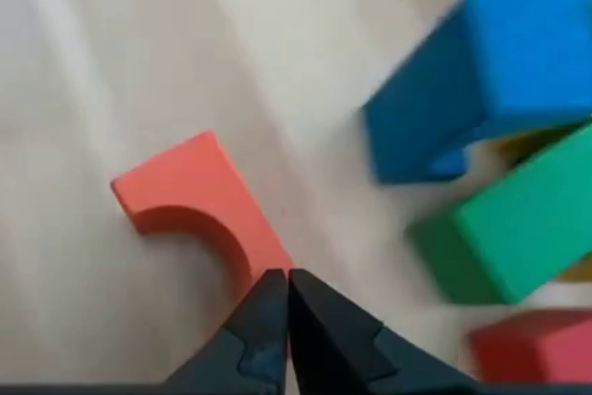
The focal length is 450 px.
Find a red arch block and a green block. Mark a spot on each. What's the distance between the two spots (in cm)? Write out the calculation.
Red arch block: pixel (184, 194), depth ~ 10.8 cm
Green block: pixel (496, 246), depth ~ 10.6 cm
Gap in the image plane ~ 7.6 cm
Depth gap = 10.8 - 10.6 = 0.2 cm
Total distance = sqrt(gap in the image plane**2 + depth gap**2) = sqrt(7.6**2 + 0.2**2) = 7.6 cm
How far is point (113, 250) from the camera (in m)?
0.124
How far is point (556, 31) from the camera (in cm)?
9.3
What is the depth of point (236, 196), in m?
0.110
